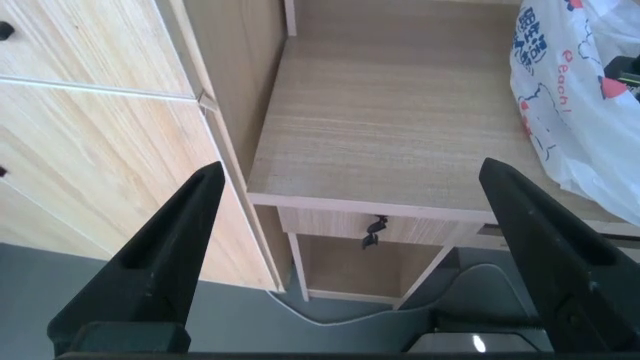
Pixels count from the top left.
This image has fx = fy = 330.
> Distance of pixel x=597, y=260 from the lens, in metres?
Approx. 0.086m
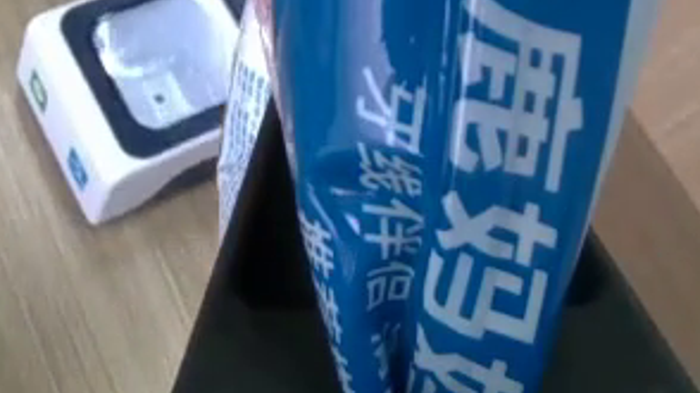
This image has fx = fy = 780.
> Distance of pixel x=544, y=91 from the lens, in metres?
Approx. 0.055m
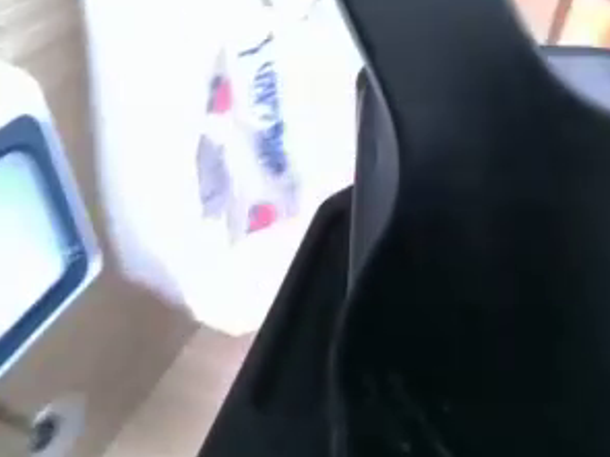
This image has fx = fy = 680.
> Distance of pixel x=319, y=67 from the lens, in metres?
Approx. 0.489m
